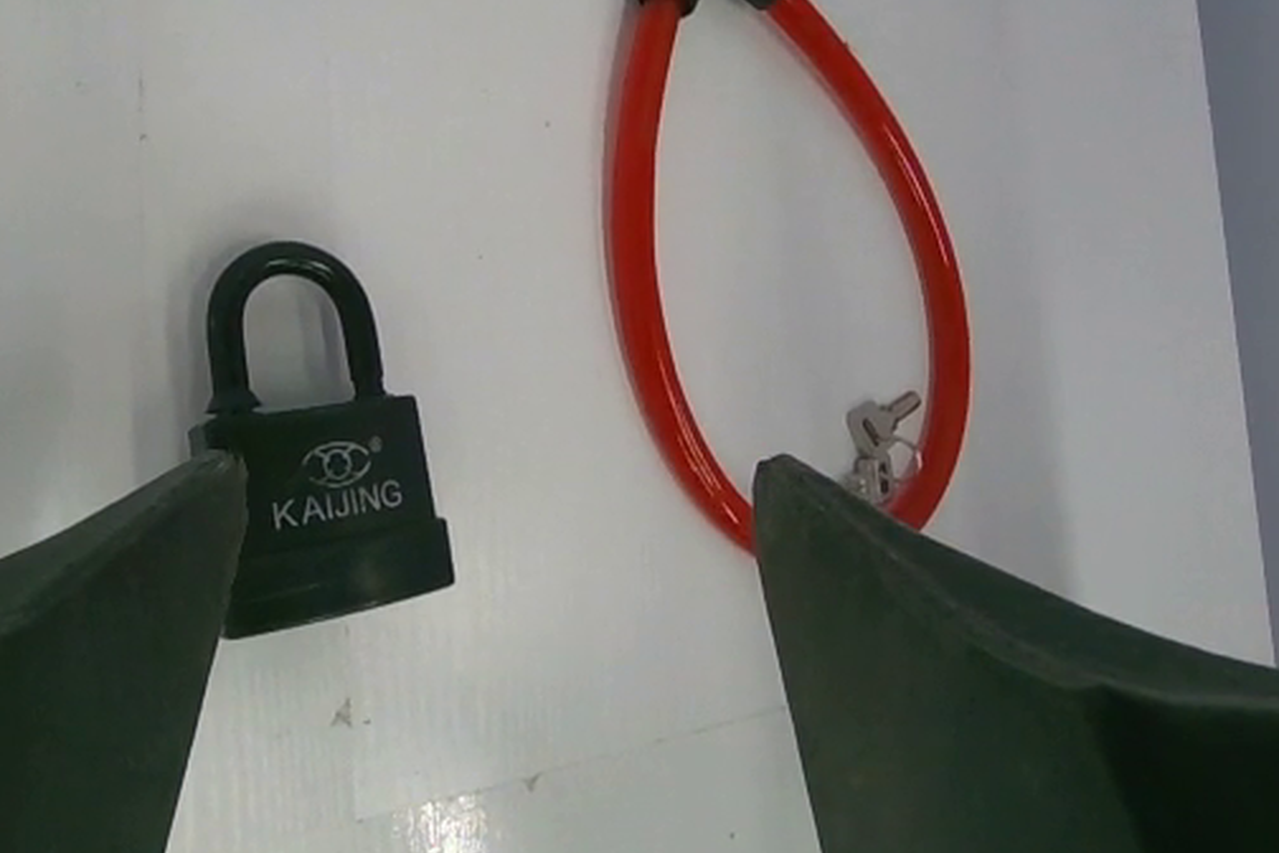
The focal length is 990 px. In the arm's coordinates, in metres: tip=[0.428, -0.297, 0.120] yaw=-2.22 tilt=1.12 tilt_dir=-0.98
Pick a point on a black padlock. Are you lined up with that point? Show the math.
Black padlock: pixel (346, 531)
Spot straight below the gripper: (288, 482)
Offset right in the image ≈ 0.013 m
Offset up in the image ≈ -0.011 m
Image right, in the arm's axes = (cos(yaw), sin(yaw)) = (cos(-2.22), sin(-2.22)) = (-0.605, -0.797)
Image up, in the arm's axes = (-sin(yaw), cos(yaw)) = (0.797, -0.605)
Move = offset right × image right + offset up × image up = 0.013 × (-0.605, -0.797) + (-0.011) × (0.797, -0.605) = (-0.017, -0.004) m
Target = tip + move = (0.428, -0.297) + (-0.017, -0.004) = (0.411, -0.301) m
Distance to move = √((-0.017)² + (-0.004)²) = 0.017 m
Lined up (within 0.02 m)? 0.017 < 0.02, so yes
